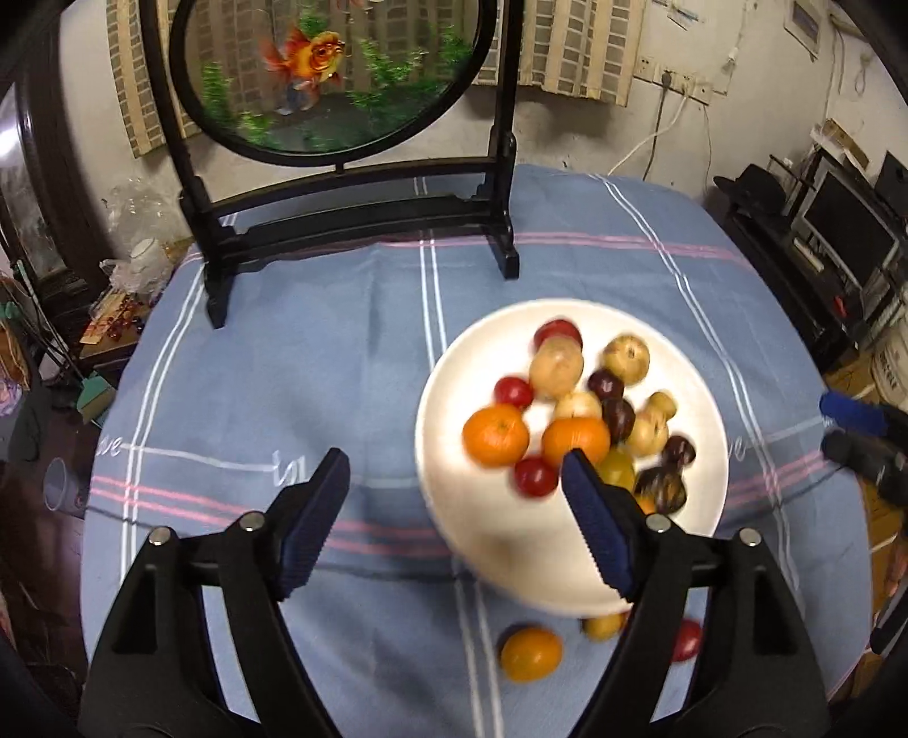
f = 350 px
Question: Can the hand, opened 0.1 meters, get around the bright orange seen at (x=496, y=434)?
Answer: Yes.

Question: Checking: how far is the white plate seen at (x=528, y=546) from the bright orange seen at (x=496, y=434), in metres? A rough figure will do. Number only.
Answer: 0.08

